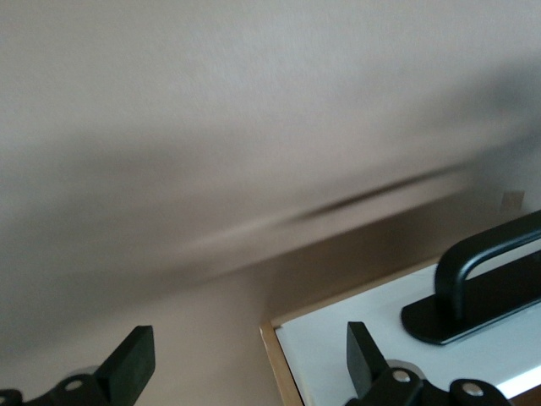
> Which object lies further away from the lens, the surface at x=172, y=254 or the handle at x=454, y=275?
the surface at x=172, y=254
